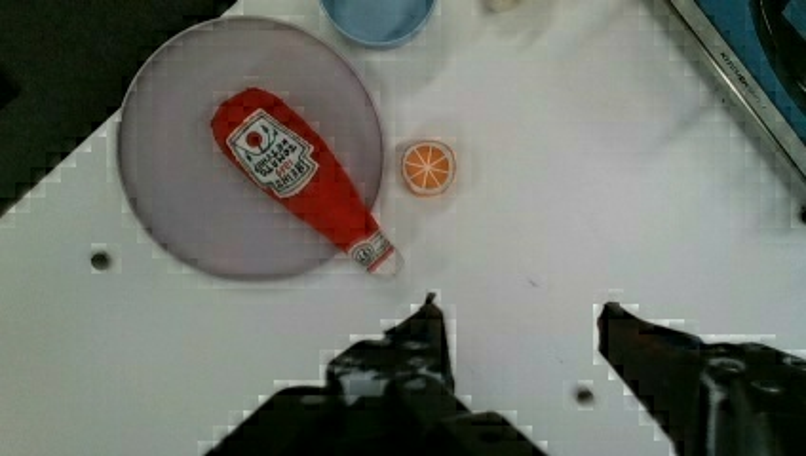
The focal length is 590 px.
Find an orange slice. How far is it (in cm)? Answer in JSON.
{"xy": [428, 168], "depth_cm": 54.8}
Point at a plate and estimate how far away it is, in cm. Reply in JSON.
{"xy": [181, 190], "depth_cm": 54.8}
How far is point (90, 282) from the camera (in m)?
0.553
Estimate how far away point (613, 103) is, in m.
0.554
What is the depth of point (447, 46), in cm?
55.4
